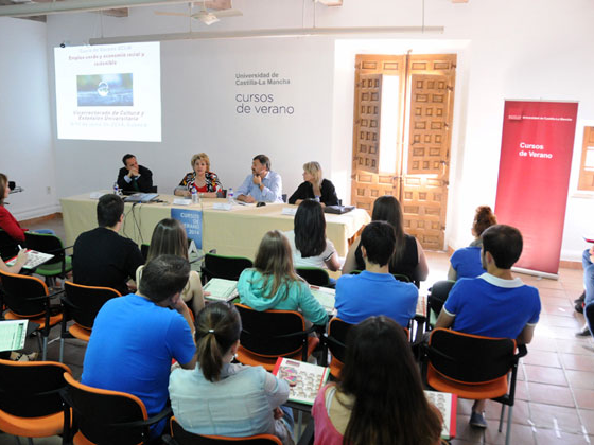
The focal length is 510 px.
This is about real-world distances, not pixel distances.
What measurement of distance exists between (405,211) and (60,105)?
5629mm

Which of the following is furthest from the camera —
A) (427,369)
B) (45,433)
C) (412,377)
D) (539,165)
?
(539,165)

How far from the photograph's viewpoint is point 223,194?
619 cm

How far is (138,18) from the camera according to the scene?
24.7ft

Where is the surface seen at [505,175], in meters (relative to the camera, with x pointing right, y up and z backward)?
(2.36, 0.53, -5.74)

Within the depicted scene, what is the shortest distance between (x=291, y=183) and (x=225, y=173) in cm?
104

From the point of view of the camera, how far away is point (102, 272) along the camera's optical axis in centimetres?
317

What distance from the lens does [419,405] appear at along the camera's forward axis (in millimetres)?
1427

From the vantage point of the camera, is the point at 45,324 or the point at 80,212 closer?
the point at 45,324

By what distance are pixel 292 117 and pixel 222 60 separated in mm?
1325

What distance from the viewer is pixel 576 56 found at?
5.81 m

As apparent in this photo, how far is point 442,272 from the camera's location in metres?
5.98

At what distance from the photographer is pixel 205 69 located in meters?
7.37

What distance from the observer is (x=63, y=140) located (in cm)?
842

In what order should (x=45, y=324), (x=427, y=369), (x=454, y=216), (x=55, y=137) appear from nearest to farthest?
(x=427, y=369), (x=45, y=324), (x=454, y=216), (x=55, y=137)

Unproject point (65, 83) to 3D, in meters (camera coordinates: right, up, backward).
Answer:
(-3.59, 2.16, -7.96)

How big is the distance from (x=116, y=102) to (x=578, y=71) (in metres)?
6.16

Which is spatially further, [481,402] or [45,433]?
[481,402]

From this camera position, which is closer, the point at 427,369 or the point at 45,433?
the point at 45,433

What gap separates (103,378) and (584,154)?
6110mm

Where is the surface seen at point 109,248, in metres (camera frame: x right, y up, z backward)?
(-1.16, -0.16, -3.17)

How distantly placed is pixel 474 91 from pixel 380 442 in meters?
5.62

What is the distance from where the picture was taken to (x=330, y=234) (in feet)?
16.3
